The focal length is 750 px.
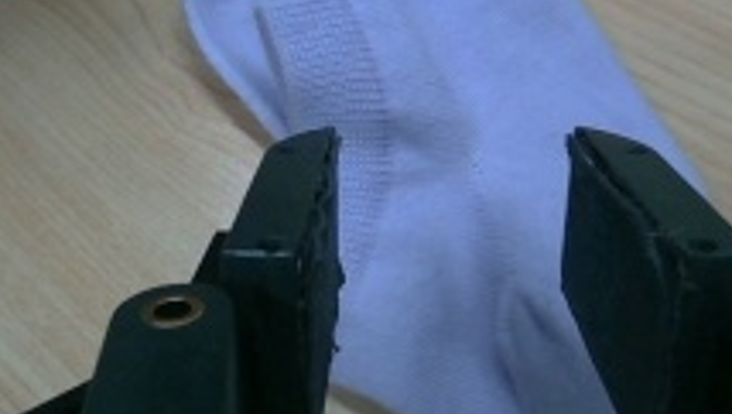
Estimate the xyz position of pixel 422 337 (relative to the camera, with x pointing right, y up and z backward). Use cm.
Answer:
(1.0, -2.2, -13.0)

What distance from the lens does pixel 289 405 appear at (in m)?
0.075

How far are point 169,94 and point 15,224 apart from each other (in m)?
0.040

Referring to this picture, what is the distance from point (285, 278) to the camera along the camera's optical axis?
0.070 meters

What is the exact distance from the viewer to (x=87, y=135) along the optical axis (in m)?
0.158

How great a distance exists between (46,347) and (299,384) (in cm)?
8.3

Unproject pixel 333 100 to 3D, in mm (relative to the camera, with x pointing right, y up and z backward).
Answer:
(-6, 20, -138)

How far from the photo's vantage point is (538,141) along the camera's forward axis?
0.476 ft

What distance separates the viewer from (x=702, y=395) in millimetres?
71

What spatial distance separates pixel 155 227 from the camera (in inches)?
5.85

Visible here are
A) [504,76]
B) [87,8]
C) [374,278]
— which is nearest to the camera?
[374,278]

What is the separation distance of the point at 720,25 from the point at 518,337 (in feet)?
0.305

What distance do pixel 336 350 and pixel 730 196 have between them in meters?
0.084

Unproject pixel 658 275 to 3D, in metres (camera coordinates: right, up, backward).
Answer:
(0.028, -0.006, -0.071)

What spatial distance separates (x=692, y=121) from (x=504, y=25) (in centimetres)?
4.5

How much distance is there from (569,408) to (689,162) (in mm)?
58

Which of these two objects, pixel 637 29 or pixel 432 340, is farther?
pixel 637 29

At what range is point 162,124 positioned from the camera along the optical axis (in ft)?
0.520

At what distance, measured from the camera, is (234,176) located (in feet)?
0.501

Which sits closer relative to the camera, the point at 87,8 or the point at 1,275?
the point at 1,275

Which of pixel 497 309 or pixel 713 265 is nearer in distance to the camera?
pixel 713 265

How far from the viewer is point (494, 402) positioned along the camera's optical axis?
0.421ft

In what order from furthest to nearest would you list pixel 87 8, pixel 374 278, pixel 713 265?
pixel 87 8, pixel 374 278, pixel 713 265
